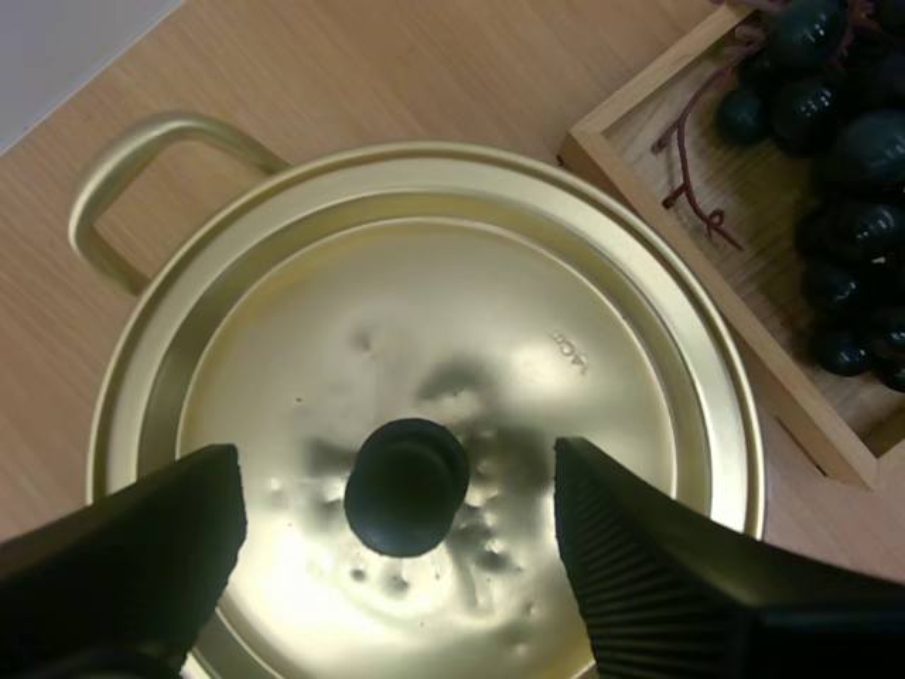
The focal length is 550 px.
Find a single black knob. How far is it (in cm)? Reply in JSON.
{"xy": [406, 485], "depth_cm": 11.3}
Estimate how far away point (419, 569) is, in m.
0.137
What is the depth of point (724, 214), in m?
0.205
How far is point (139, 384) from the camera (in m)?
0.145
